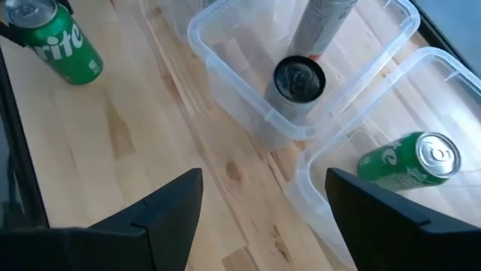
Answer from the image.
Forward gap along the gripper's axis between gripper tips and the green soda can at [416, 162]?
14.9 centimeters.
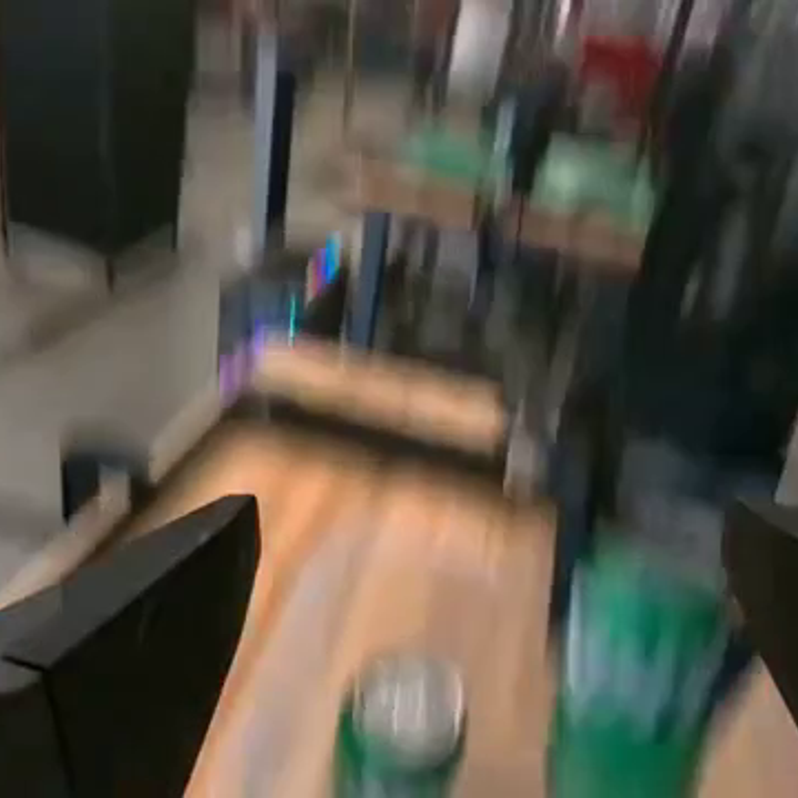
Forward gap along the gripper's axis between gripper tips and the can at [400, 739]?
16.2 centimeters.
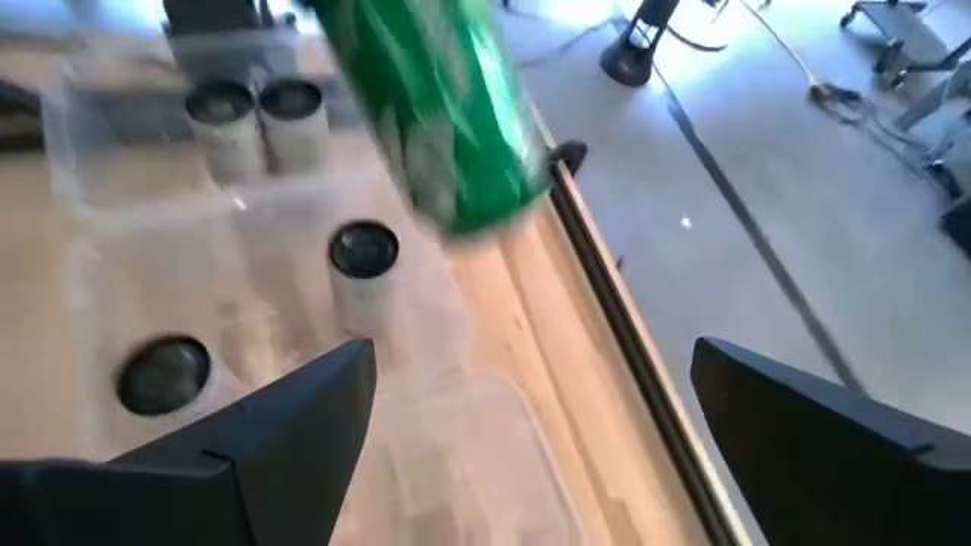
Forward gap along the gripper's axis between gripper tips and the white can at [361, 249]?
26.4 centimeters.
